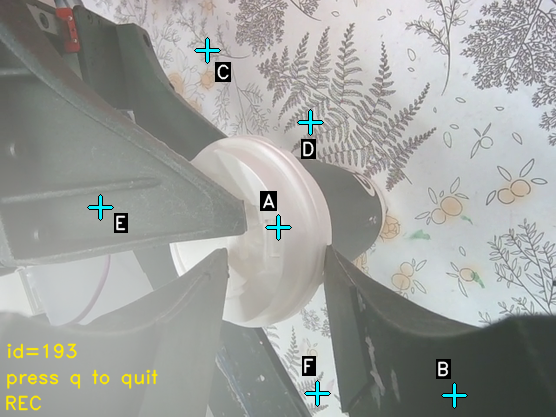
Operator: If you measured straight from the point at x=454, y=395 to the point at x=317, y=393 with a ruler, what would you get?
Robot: 272 millimeters
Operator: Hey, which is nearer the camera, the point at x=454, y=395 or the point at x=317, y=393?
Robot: the point at x=454, y=395
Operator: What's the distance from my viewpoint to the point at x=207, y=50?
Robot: 329 millimeters
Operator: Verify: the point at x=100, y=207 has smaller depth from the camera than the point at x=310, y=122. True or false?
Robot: true
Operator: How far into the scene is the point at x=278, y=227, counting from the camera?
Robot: 139 millimeters
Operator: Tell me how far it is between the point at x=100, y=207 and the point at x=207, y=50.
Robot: 256 millimeters
